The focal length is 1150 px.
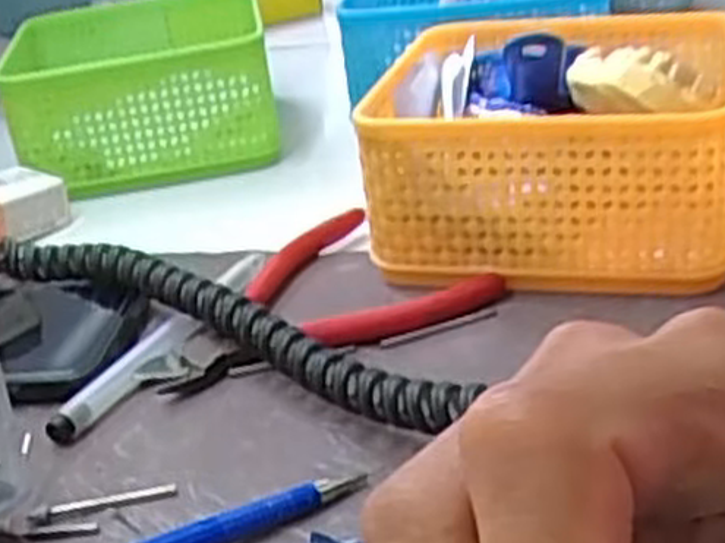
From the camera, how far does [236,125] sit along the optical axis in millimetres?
535

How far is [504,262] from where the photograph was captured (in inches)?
15.90

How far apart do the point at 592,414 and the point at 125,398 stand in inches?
10.02

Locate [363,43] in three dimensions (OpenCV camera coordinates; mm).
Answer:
(1, -109, 547)

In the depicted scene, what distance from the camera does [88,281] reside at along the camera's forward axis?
17.08 inches

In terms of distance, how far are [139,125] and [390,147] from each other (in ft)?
0.591

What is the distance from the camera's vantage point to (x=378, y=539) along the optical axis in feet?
0.492

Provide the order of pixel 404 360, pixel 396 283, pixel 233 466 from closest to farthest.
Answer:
pixel 233 466, pixel 404 360, pixel 396 283

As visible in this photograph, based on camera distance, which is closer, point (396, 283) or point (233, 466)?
point (233, 466)

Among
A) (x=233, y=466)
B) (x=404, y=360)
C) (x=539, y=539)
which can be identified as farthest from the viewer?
(x=404, y=360)

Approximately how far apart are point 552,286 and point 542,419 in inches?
10.58

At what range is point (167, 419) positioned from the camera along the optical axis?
14.06 inches

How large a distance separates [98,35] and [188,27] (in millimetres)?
57

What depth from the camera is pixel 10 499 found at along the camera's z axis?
0.298 metres

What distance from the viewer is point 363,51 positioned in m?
0.550

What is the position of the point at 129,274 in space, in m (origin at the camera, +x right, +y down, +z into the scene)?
(-0.086, 0.001, 0.419)

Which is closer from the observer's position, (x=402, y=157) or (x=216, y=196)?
(x=402, y=157)

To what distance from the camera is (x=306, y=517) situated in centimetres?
30.5

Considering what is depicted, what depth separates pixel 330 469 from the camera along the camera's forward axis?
328mm

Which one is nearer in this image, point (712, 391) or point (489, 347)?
point (712, 391)

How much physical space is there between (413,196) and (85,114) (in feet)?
0.637

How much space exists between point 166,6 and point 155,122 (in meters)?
0.136

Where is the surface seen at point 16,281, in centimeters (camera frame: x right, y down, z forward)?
(-13.8, 0.4, 45.1)
